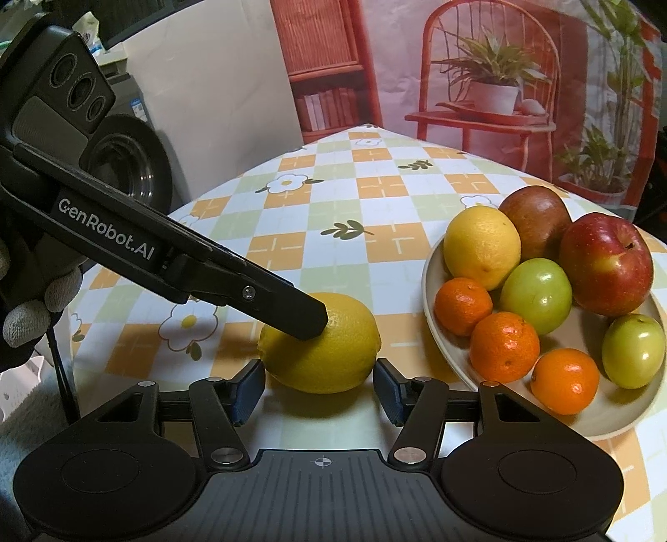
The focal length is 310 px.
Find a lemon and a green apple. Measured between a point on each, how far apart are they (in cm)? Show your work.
Lemon: pixel (334, 362), depth: about 12.7 cm
Green apple: pixel (536, 292), depth: about 14.2 cm
Difference across the image: about 11.8 cm
Depth difference = 14.2 - 12.7 = 1.5 cm
Total distance = sqrt(difference across the image^2 + depth difference^2) = sqrt(11.8^2 + 1.5^2) = 11.9 cm
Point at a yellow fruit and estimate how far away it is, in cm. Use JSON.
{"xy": [482, 243], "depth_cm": 16.9}
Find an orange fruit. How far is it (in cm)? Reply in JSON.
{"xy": [503, 341], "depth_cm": 13.5}
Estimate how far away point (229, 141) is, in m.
1.047
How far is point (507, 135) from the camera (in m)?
0.655
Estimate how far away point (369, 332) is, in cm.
13.5
